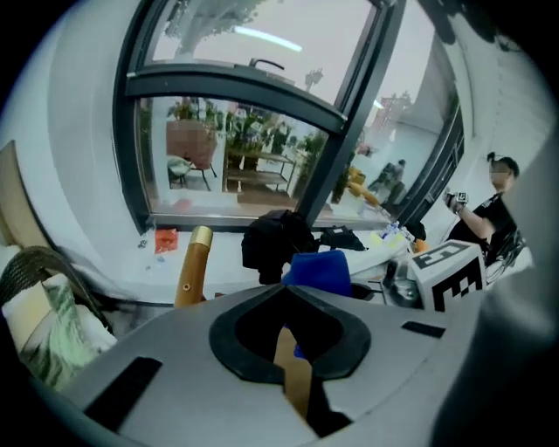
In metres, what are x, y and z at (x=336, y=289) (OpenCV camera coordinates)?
(0.059, 0.074, 0.127)

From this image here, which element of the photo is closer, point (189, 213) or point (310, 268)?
point (310, 268)

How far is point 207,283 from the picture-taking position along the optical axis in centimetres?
45.4

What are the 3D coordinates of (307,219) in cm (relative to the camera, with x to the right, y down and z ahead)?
(14.1, -0.8, 74.4)

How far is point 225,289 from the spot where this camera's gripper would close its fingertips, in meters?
0.474

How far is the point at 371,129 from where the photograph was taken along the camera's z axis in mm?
598

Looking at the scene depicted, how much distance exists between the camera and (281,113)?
41.5 centimetres

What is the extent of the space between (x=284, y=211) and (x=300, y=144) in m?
0.352

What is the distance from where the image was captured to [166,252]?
0.468 meters

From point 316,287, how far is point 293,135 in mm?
646

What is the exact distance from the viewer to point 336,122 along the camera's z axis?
452 mm

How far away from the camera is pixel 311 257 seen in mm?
134

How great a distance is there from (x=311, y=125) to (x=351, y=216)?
3.284ft

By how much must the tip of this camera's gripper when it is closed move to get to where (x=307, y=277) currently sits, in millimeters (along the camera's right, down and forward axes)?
(18, 5, 19)

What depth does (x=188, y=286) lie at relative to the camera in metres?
0.109

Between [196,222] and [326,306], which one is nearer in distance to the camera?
[326,306]

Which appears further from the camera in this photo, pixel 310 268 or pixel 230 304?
pixel 310 268

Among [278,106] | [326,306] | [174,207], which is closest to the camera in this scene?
[326,306]

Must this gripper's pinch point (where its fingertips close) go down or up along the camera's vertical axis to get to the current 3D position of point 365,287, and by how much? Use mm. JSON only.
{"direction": "down", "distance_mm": 24}

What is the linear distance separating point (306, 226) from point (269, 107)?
1.904 feet

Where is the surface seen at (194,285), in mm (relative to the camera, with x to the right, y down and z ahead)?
(-94, 69, 117)

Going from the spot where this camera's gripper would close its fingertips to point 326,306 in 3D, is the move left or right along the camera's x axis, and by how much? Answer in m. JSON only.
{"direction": "right", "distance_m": 0.018}

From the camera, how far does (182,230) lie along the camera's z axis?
0.580 metres

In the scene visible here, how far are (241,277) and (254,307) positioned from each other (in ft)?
1.685

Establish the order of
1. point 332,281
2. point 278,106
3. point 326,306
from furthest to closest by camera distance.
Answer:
point 278,106, point 332,281, point 326,306

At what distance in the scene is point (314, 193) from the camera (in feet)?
2.182

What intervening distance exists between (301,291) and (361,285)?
93 mm
